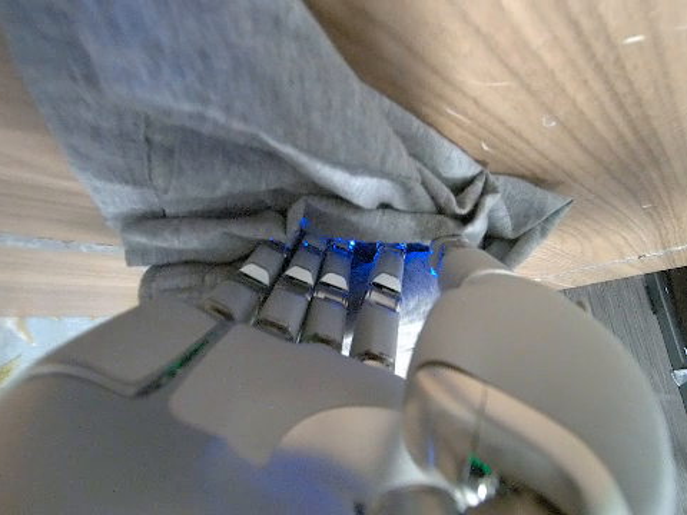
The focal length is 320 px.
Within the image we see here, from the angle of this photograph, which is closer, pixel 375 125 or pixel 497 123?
pixel 375 125

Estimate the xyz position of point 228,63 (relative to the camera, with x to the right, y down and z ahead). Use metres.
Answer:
(-0.028, -0.043, 0.079)

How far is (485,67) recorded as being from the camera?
0.106m

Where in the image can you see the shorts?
[244, 130]

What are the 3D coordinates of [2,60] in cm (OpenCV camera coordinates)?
(-8.8, -4.7, 8.6)

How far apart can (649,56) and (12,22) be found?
7.20 inches

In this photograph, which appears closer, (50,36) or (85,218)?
(50,36)

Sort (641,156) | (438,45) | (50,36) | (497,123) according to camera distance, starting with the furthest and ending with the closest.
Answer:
(641,156), (497,123), (438,45), (50,36)

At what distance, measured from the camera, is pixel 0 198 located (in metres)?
0.142

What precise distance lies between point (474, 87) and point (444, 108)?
0.037 feet

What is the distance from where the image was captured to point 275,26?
0.078m

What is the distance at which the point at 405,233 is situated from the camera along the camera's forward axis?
13.4cm

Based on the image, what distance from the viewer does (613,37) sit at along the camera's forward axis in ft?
0.332

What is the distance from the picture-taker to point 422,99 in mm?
116

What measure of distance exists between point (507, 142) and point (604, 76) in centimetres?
3.8

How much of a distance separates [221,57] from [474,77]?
0.265 feet

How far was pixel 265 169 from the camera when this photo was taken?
109mm

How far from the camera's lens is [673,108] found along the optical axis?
0.138 metres
